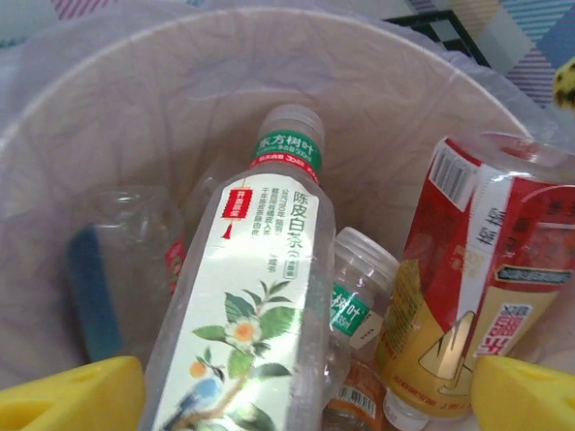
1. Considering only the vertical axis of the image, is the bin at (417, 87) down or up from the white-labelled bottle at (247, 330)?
up
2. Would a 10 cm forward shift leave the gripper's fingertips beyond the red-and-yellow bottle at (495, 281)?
yes
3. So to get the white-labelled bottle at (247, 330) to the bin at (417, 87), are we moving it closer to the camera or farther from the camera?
farther
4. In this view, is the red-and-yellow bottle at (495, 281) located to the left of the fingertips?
no
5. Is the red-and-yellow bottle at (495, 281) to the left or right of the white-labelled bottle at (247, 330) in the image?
right
